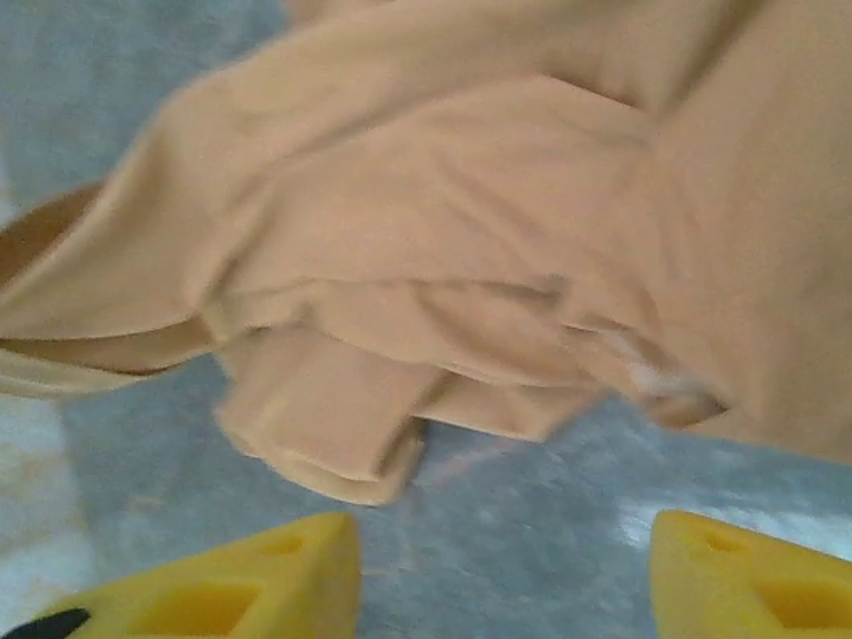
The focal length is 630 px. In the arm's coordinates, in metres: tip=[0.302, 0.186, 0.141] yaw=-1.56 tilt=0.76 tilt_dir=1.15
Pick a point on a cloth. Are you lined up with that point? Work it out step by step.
Cloth: at (539, 169)
Where the gripper would land if lowered straight down: (753, 385)
Error right in the image ≈ -0.066 m
Error up in the image ≈ 0.060 m
Image right, in the arm's axes = (cos(yaw), sin(yaw)) = (cos(-1.56), sin(-1.56)) = (0.011, -1.000)
Image up, in the arm's axes = (-sin(yaw), cos(yaw)) = (1.000, 0.011)
Move = error right * image right + error up * image up = -0.066 * (0.011, -1.000) + 0.060 * (1.000, 0.011) = (0.059, 0.067) m
New position = tip + move = (0.302, 0.186) + (0.059, 0.067) = (0.361, 0.253) m
Distance to move = sqrt(0.059^2 + 0.067^2) = 0.089 m
Lined up (within 0.02 m)? 0.089 >= 0.02, so no
